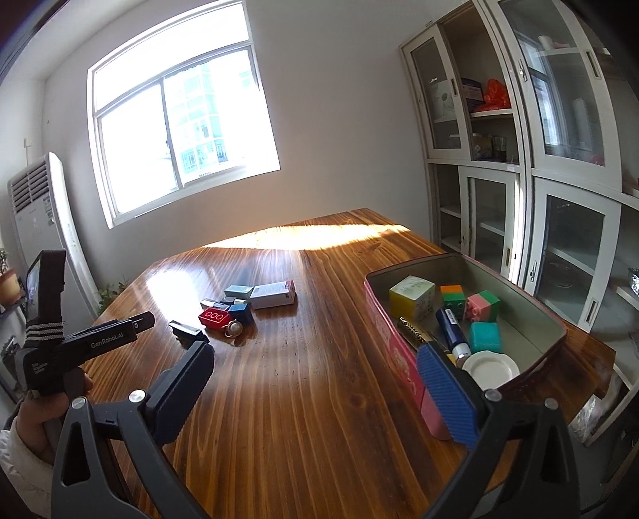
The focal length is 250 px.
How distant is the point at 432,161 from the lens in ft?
4.337

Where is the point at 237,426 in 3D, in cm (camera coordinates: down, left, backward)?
(16.3, 8.3, -21.5)

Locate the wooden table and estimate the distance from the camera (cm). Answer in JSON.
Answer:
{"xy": [319, 398], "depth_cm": 23.7}

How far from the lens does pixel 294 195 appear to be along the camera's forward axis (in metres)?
1.424

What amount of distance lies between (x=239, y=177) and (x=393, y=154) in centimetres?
98.0

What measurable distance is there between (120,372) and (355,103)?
1634 millimetres

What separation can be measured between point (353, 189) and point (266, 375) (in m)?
1.362

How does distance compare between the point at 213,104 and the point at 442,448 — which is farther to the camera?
the point at 213,104

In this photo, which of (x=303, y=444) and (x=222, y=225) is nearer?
(x=303, y=444)

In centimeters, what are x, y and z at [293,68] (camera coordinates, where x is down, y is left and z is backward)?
(-124.1, 13.4, -109.9)

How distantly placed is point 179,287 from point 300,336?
0.439 meters

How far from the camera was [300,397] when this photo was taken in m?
0.244

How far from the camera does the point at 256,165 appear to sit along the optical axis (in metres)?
1.402

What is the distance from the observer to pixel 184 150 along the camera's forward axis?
131.1 centimetres

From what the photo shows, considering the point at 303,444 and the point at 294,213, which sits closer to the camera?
the point at 303,444

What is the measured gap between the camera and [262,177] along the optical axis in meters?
1.363

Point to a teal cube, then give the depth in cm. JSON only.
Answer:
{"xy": [483, 337], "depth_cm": 22.6}

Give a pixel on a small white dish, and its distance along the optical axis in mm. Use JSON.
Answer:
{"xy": [492, 369], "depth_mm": 185}

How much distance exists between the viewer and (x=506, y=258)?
36.06 inches

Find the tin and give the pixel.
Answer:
(399, 359)

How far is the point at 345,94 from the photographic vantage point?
1.201 m

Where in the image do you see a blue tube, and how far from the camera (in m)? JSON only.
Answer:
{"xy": [452, 329], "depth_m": 0.244}

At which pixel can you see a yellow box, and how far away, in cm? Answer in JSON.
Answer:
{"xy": [410, 297], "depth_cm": 28.8}
